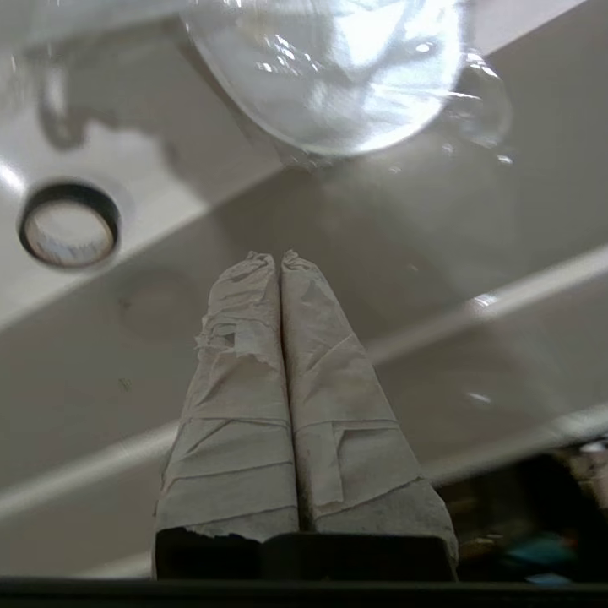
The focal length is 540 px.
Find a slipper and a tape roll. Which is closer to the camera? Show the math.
Slipper: pixel (337, 67), depth ≈ 23.8 cm
Tape roll: pixel (69, 226), depth ≈ 33.6 cm
Depths: 23.8 < 33.6
Closer: slipper
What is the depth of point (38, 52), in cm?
25.2
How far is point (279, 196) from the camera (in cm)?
32.7
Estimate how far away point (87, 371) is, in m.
0.371
